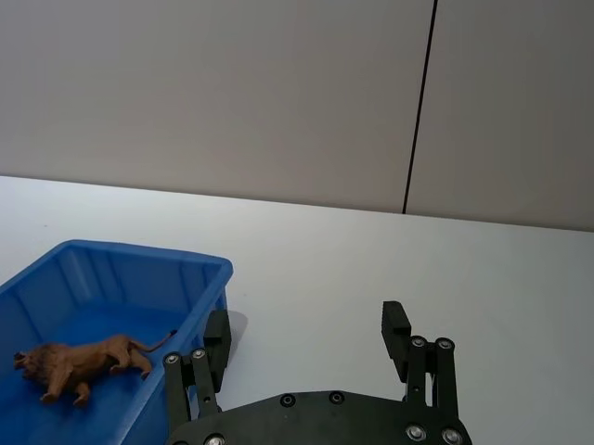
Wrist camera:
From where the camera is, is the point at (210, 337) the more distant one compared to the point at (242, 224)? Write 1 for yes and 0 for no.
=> 0
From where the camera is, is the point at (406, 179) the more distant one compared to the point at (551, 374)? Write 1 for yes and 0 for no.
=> 1
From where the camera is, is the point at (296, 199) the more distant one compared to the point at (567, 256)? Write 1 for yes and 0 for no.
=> 1
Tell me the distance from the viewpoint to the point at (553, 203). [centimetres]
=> 48.4 cm
